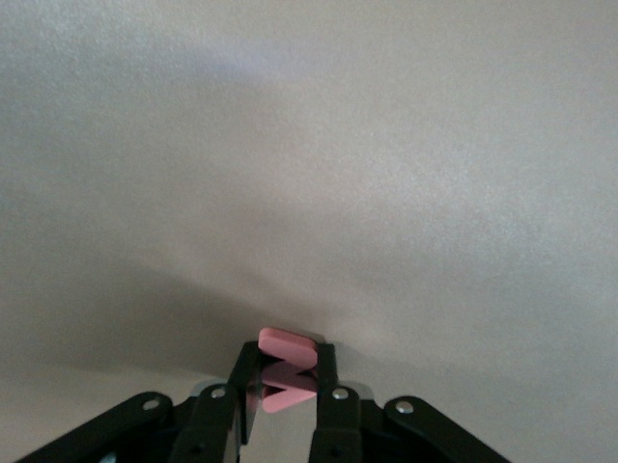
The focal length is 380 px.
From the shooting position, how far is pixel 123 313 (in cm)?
14.8

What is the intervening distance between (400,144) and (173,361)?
4.98 inches

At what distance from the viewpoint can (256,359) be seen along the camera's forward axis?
0.148 meters

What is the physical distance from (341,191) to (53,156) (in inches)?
4.10

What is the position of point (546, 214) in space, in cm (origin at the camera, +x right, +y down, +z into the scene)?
(9.7, -0.9, 15.4)

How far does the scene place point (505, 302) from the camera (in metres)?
0.162

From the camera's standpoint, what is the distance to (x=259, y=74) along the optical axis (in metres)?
0.131

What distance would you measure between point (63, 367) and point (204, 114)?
117 millimetres

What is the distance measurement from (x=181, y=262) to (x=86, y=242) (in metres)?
0.035

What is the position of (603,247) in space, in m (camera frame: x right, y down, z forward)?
(0.126, 0.005, 0.161)

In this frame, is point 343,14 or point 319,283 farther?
point 319,283

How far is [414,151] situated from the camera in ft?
0.469

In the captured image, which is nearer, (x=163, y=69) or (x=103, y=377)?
(x=163, y=69)

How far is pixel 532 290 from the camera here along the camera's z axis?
16.2 centimetres

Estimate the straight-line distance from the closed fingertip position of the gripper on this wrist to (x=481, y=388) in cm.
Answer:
9.0

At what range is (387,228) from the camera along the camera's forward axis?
0.490 feet

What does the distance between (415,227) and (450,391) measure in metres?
0.081

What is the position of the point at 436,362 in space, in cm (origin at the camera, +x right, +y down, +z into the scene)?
(5.6, 5.7, 16.7)

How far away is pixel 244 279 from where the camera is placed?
5.87 inches

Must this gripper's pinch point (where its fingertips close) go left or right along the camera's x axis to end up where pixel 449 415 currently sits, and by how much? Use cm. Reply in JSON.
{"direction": "right", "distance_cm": 7.5}

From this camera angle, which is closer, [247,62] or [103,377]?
[247,62]

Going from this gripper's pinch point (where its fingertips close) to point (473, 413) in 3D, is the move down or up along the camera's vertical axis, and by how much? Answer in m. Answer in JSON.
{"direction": "down", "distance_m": 0.022}

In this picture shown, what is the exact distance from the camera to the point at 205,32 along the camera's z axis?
4.98 inches

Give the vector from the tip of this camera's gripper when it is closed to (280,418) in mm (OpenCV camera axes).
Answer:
(-4, 19, 2)

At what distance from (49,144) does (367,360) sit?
14.9 centimetres
